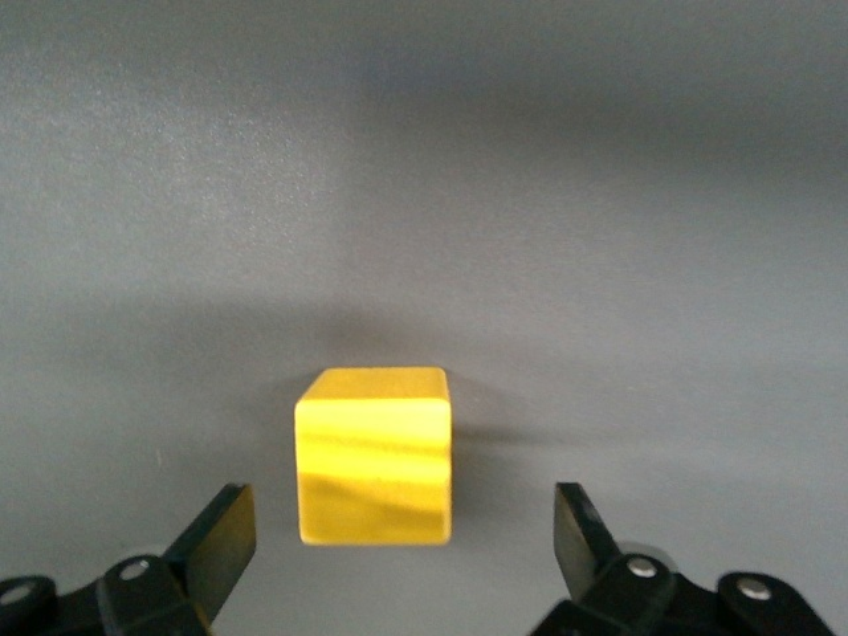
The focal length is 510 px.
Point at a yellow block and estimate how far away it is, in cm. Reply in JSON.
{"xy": [372, 427], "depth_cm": 16.1}
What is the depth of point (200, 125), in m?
0.199
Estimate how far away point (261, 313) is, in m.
0.208
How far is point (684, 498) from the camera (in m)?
0.219
